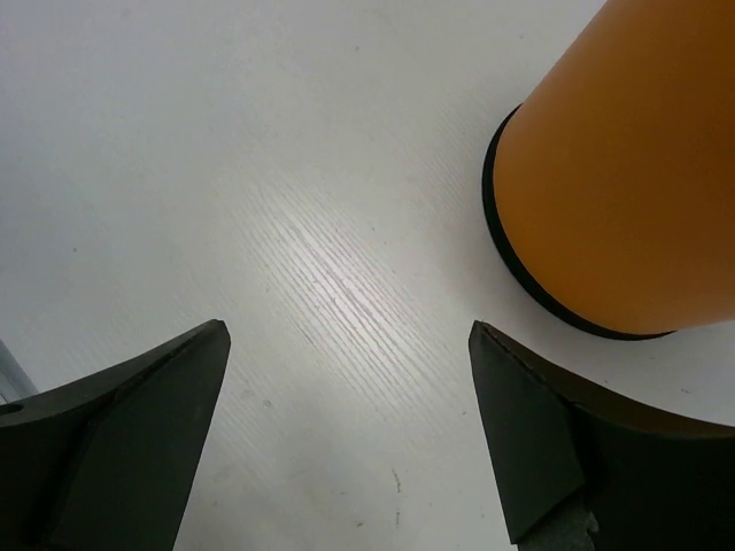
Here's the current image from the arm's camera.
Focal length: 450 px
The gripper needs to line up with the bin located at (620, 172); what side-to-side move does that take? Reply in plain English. With respect to the gripper tips, the lateral displacement of the bin located at (620, 172) is 137 mm right.
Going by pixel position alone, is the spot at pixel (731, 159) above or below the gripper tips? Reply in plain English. In the picture, the spot at pixel (731, 159) is above the gripper tips.
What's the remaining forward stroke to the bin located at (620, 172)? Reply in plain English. Only counting the approach direction, the bin located at (620, 172) is forward of the fingertip plane by 110 mm.
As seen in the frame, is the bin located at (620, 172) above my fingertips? Yes.
